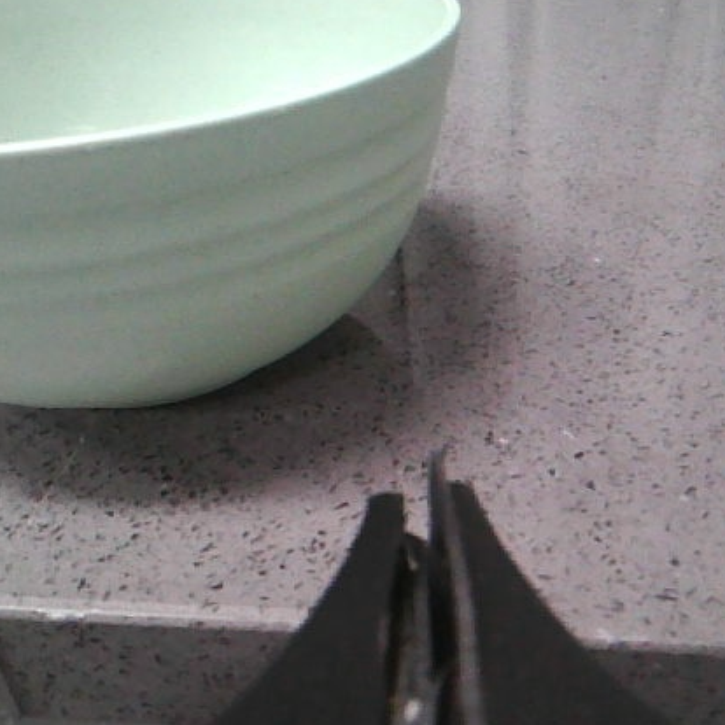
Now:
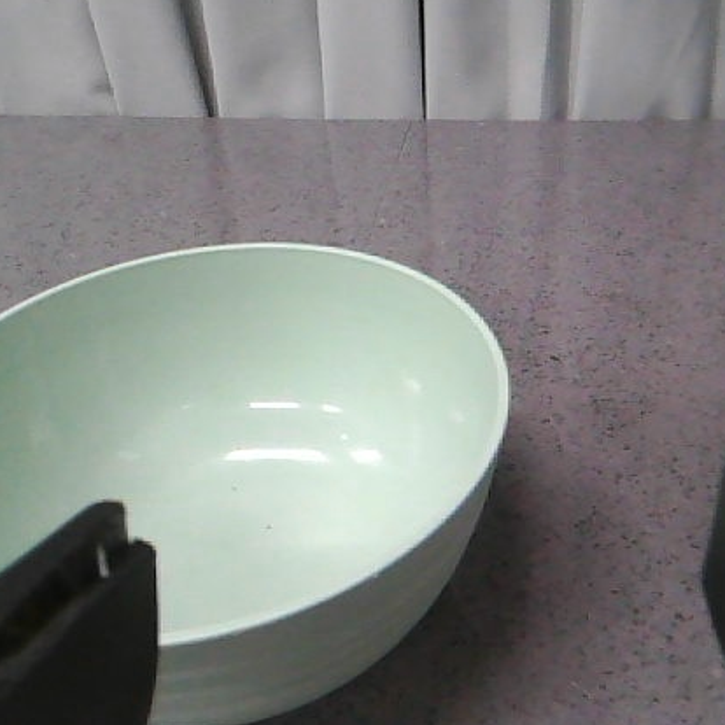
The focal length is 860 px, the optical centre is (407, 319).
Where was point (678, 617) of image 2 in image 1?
[666, 334]
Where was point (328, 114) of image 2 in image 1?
out of view
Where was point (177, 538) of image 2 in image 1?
hidden
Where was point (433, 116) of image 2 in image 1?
out of view
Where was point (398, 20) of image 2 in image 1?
out of view
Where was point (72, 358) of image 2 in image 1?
out of view
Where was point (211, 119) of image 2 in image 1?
hidden
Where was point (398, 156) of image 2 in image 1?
hidden
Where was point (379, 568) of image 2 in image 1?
[287, 100]
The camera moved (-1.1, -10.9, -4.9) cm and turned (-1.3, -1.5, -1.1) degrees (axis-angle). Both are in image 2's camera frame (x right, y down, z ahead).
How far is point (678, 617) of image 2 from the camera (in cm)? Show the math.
Same point in image 1: (666, 334)
Lens distortion: small
With the camera's turn undone = (666, 334) rotated by (1.3, 1.5, 1.1) degrees = (691, 320)
Shift in y = 320 - 617 = -297 px
Pixels from centre = 320 - 319 = 1 px
Depth = (focal length × move down - pixels from centre × move ahead) / shift = (860 × (-10.9) - 1 × (-4.9)) / (-297) = (-9374 - (-4.9)) / (-297) = -9369.1 / (-297) = 31.5 cm
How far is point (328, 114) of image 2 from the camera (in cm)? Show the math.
Same point in image 1: out of view, so can't triangulate
Depth ≈ 78.3 cm
